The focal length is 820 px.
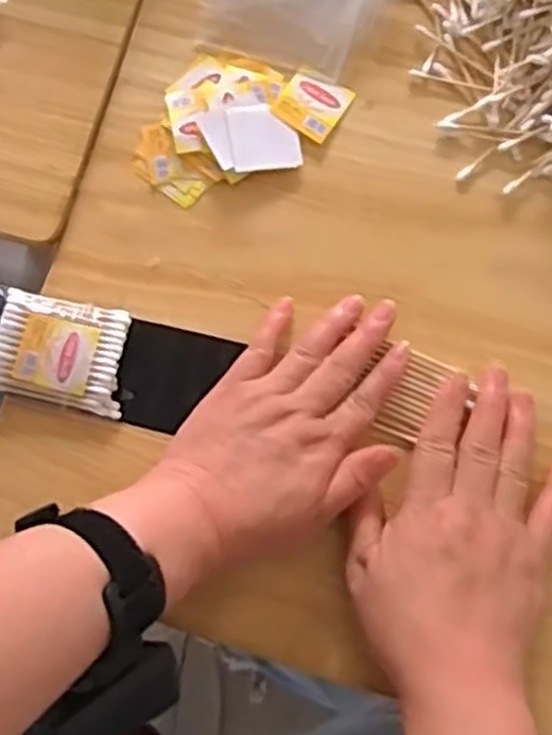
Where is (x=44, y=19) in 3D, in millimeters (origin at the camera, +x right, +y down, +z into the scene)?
(-149, -224, 488)

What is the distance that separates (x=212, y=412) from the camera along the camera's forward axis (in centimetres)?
46.6

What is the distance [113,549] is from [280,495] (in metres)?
0.097

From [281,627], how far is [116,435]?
5.43 inches

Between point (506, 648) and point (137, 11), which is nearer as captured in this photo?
point (506, 648)

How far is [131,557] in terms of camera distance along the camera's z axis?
15.15 inches

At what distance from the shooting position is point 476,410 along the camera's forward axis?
0.488 m

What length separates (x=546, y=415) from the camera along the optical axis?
0.499 metres

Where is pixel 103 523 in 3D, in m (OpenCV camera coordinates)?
(-0.082, 0.072, 0.395)

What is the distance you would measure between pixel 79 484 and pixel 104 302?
106 millimetres

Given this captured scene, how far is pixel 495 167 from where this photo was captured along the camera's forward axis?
508 mm

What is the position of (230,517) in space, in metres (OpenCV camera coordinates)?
(-0.024, 0.074, 0.435)

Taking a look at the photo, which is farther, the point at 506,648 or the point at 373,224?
the point at 373,224

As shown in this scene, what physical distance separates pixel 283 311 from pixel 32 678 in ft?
0.777

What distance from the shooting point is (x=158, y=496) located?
0.417m

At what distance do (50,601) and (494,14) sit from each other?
42.3 centimetres

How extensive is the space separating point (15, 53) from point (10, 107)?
0.117ft

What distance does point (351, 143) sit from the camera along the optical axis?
1.651 feet

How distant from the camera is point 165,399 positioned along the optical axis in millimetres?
487

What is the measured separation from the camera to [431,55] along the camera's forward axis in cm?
51.2
